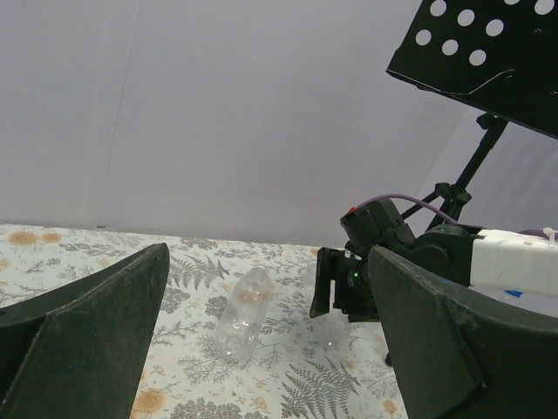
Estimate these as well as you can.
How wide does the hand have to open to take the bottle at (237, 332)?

6.6 centimetres.

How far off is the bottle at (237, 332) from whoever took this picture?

54.5 centimetres.

